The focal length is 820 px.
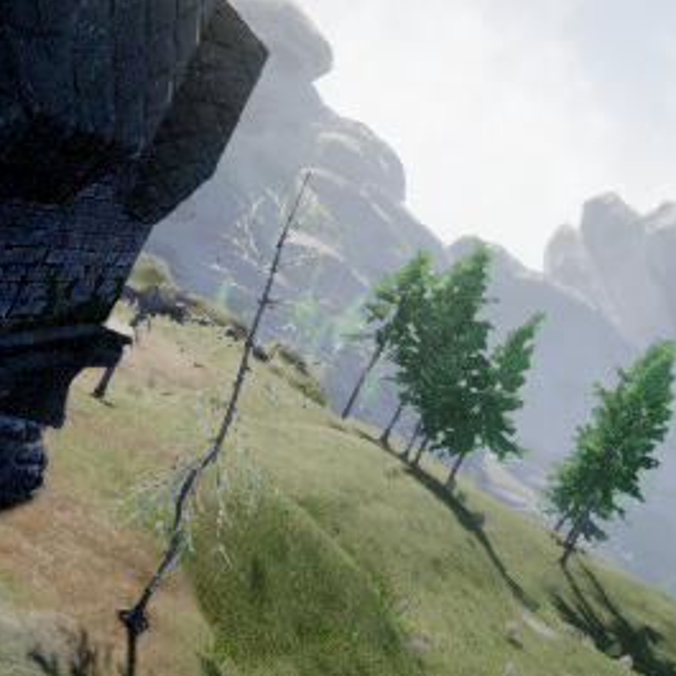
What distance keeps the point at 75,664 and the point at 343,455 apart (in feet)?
80.6

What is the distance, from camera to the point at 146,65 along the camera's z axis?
4705 mm

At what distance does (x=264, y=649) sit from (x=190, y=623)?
10.7 feet

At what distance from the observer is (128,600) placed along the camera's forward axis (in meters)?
16.0

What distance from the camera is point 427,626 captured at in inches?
1057

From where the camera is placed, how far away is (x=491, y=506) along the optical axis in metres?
51.0

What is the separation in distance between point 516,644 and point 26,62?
27.8 meters

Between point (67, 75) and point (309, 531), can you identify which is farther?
point (309, 531)

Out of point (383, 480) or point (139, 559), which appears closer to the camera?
point (139, 559)

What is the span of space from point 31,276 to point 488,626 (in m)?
24.9

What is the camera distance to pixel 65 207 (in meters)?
6.16

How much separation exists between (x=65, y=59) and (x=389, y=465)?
3521cm

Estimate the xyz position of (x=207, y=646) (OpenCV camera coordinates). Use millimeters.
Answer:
(-2498, 5734, 16222)

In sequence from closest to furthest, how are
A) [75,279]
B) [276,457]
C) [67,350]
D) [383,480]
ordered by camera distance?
[75,279] < [67,350] < [276,457] < [383,480]

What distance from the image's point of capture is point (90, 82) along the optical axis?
4.27 metres

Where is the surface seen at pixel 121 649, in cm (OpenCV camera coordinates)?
(-370, 517, 1446)

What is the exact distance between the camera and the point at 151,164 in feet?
23.0

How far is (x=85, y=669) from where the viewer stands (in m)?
13.5

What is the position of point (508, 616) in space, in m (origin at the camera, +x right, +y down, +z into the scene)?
(5.92, 9.49, 30.02)

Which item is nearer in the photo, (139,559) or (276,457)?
(139,559)

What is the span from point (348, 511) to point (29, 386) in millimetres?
24513

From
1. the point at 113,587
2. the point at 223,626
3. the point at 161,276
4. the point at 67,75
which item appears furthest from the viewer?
the point at 161,276

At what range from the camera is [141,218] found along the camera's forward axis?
7099 millimetres
